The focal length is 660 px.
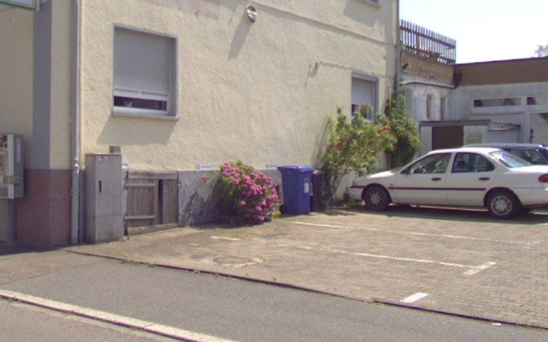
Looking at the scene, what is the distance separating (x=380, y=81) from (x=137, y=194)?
10211 millimetres

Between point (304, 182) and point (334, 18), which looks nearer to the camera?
point (304, 182)

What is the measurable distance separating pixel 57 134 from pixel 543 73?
18213 millimetres

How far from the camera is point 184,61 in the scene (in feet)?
41.5

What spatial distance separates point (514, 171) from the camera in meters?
14.1

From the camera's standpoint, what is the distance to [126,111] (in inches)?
457

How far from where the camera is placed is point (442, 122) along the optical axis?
23643mm

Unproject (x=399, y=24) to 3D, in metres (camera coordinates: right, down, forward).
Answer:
(3.71, -4.31, 20.53)

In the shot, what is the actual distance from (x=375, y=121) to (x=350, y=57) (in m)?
2.33

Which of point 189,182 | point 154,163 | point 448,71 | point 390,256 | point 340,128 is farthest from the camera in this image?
point 448,71

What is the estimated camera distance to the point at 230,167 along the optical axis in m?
13.2

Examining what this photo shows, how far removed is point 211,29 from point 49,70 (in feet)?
13.7

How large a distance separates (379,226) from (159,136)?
4.57 m

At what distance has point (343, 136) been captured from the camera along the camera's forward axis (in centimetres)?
1619

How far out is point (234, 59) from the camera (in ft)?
45.9

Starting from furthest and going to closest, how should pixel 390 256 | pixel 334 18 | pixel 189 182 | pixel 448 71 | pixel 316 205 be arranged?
pixel 448 71, pixel 334 18, pixel 316 205, pixel 189 182, pixel 390 256

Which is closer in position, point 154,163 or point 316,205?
point 154,163

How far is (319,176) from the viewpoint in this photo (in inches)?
604

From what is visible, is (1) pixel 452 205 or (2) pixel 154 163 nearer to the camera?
(2) pixel 154 163

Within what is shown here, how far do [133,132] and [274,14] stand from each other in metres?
5.30

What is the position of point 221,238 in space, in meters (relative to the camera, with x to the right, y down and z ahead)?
(-0.92, 1.13, 11.50)

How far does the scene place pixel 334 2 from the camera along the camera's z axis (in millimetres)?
17577

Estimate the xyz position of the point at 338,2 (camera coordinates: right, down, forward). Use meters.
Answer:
(1.68, -4.34, 17.72)
